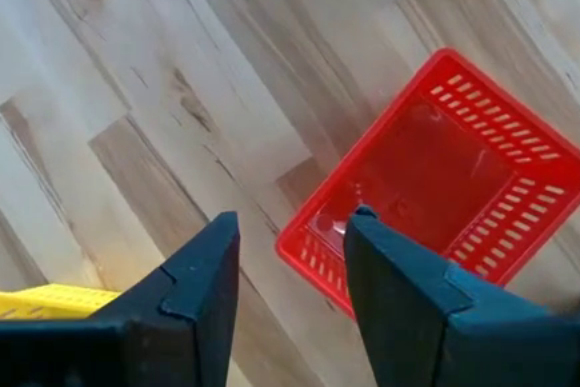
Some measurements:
(1) Pushed sideways the short way to the frame's border, which border does the red basket at pixel (468, 175) hit, right or left?
1: right
2: left
Solution: 1
(2) Between the red basket at pixel (468, 175) and the image centre, which has the smaller pixel x-coordinate, the centre or the object?
1: the centre
2: the object
Solution: 1
